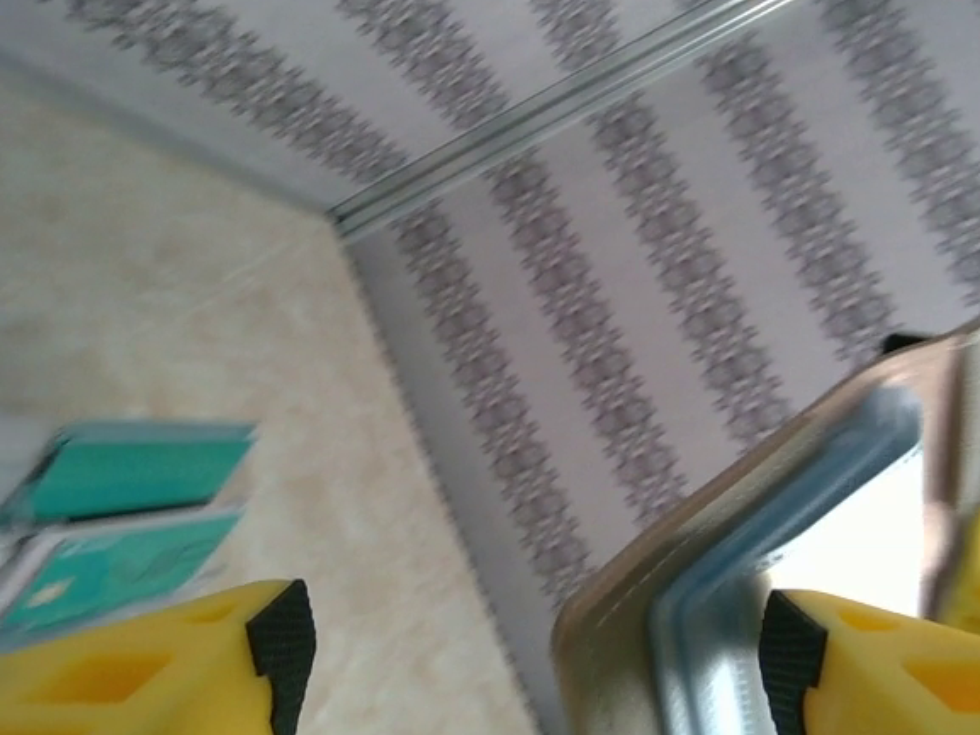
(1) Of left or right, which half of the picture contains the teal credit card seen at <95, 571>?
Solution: Left
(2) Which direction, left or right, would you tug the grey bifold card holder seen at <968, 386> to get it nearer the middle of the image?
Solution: Left
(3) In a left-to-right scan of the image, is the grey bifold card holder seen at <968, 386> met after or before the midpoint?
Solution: After
